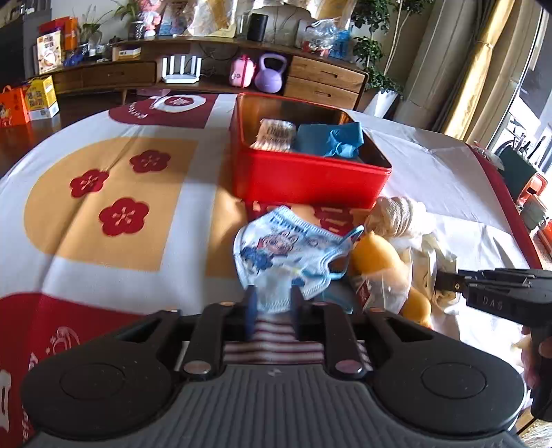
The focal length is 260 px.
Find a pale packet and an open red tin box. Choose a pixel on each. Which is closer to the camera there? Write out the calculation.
Pale packet: at (274, 134), depth ≈ 32.6 cm
Open red tin box: at (311, 179), depth ≈ 26.4 cm
Comparison: 26.4 < 32.6
Closer: open red tin box
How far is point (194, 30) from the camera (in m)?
1.271
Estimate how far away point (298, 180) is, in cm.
26.2
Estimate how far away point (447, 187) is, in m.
0.431
